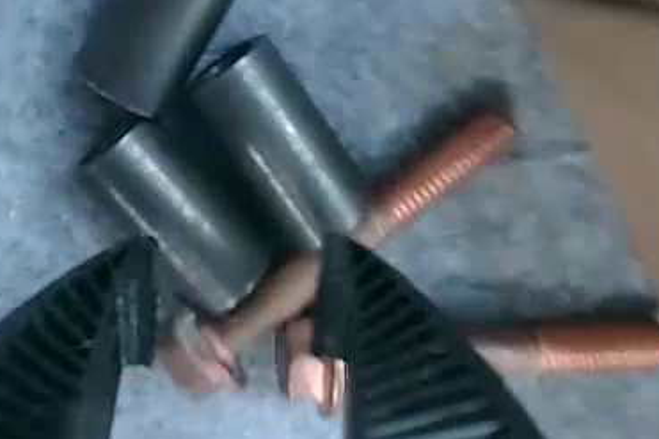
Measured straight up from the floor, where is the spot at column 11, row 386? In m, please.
It's 0.055 m up.

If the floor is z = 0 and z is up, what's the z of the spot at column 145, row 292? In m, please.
It's 0.033 m up.

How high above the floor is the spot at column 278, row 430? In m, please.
It's 0.000 m up.

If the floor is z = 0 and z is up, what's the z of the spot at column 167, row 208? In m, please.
It's 0.016 m up.

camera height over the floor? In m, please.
It's 0.140 m up.

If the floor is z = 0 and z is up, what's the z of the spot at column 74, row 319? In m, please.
Its height is 0.041 m.

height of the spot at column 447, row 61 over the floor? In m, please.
It's 0.000 m up.

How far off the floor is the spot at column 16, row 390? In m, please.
It's 0.055 m up.

